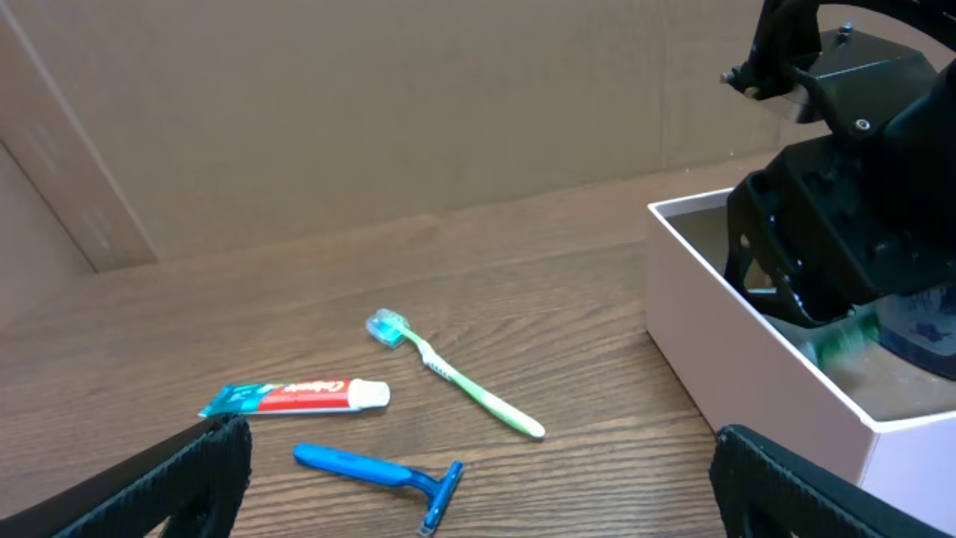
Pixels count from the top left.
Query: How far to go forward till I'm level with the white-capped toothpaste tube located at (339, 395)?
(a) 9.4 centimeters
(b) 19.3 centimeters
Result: (b) 19.3 centimeters
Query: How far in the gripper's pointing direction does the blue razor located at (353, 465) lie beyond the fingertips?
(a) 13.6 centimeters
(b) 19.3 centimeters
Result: (a) 13.6 centimeters
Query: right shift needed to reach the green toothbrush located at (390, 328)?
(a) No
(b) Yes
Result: (a) No
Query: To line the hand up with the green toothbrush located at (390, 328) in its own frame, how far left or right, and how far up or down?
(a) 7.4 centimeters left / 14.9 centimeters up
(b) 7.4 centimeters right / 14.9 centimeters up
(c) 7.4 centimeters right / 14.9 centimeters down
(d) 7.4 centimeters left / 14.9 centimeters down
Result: (d) 7.4 centimeters left / 14.9 centimeters down
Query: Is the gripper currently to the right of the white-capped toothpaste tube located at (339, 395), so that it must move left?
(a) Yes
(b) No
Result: (a) Yes
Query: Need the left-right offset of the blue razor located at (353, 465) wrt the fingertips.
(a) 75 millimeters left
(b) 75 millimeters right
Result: (a) 75 millimeters left
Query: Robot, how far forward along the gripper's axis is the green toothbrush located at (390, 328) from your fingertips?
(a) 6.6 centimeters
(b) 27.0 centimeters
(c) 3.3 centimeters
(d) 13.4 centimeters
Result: (b) 27.0 centimeters
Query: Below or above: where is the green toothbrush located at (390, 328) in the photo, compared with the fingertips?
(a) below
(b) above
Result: (b) above
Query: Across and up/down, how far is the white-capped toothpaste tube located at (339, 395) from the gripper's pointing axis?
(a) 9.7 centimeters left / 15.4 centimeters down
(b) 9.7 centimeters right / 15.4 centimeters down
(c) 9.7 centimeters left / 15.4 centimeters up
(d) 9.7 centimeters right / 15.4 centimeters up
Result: (a) 9.7 centimeters left / 15.4 centimeters down
